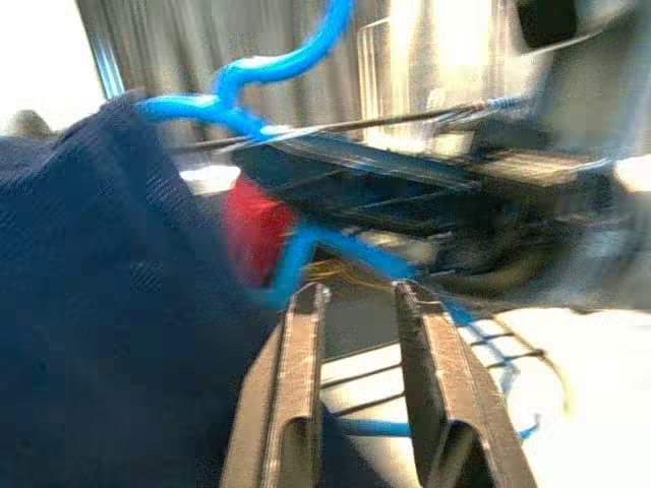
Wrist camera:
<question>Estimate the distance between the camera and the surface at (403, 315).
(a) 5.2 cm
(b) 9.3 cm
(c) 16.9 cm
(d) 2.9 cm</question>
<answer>(b) 9.3 cm</answer>
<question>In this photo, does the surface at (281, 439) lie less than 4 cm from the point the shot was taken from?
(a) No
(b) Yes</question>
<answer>(a) No</answer>
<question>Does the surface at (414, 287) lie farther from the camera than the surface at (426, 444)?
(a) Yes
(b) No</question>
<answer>(a) Yes</answer>
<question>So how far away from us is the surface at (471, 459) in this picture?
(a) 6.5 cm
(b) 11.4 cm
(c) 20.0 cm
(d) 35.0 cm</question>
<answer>(a) 6.5 cm</answer>
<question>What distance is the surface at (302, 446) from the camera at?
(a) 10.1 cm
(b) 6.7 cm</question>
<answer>(b) 6.7 cm</answer>
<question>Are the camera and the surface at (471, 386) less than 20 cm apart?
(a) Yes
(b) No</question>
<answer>(a) Yes</answer>
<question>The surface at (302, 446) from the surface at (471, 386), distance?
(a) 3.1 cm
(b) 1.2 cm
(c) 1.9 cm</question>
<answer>(a) 3.1 cm</answer>
